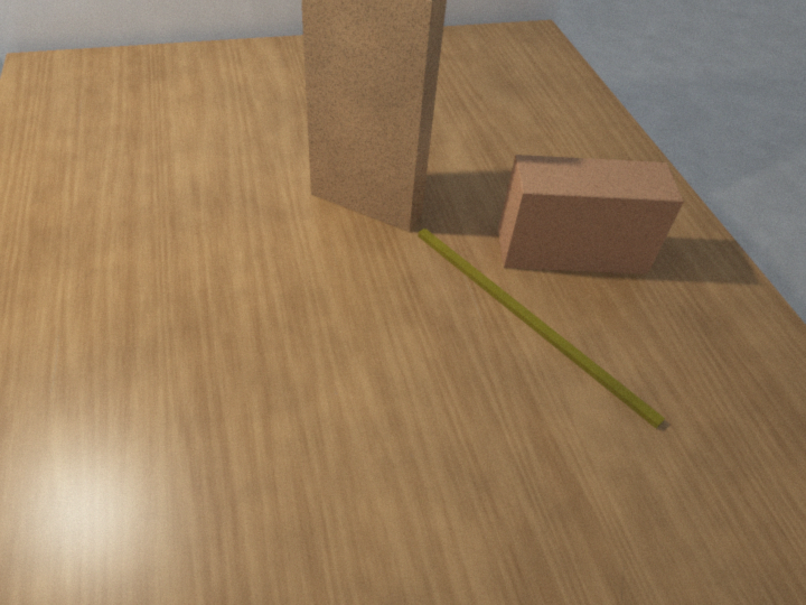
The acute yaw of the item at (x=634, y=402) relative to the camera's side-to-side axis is 48 degrees.
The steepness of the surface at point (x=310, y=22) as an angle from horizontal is 90 degrees.
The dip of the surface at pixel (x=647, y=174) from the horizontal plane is 0 degrees.
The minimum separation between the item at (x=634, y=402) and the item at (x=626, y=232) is 24 millimeters.
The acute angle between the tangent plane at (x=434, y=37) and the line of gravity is 0 degrees.
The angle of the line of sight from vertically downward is 41 degrees.
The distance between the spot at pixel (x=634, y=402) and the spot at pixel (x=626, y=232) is 147 millimeters.
